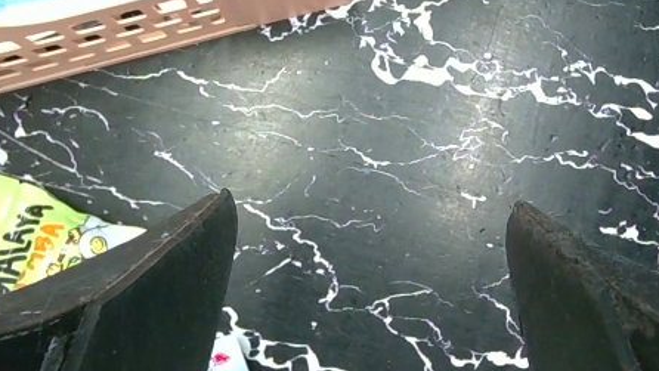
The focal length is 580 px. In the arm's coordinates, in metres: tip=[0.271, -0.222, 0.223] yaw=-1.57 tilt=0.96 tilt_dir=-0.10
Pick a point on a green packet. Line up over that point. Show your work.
Green packet: pixel (19, 238)
Spot straight below the gripper: (327, 198)
Offset right in the picture ≈ -0.172 m
Offset up in the picture ≈ -0.023 m
Picture right, in the arm's axes = (cos(yaw), sin(yaw)) = (cos(-1.57), sin(-1.57)) = (0.001, -1.000)
Picture up, in the arm's axes = (-sin(yaw), cos(yaw)) = (1.000, 0.001)
Move = offset right * picture right + offset up * picture up = -0.172 * (0.001, -1.000) + (-0.023) * (1.000, 0.001) = (-0.023, 0.172) m
Target = tip + move = (0.271, -0.222) + (-0.023, 0.172) = (0.248, -0.050) m
Distance to move = sqrt((-0.023)^2 + 0.172^2) = 0.174 m
Lined up already (within 0.02 m)? 0.174 >= 0.02, so no
